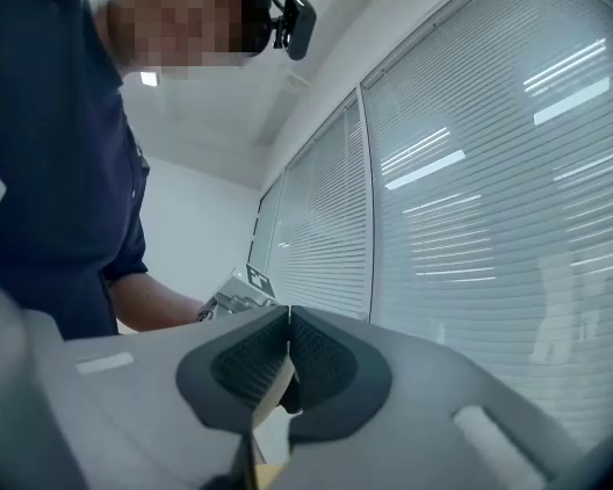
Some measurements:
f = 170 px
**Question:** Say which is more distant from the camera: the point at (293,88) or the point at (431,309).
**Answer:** The point at (293,88)

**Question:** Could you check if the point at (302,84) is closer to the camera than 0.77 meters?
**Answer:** No

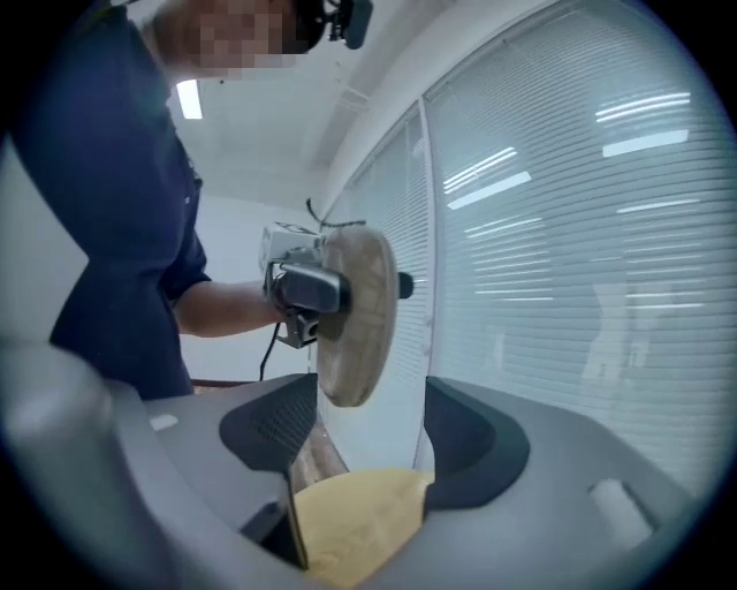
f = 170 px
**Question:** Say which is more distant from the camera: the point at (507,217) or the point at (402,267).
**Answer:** The point at (402,267)

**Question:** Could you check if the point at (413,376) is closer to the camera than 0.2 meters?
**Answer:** No

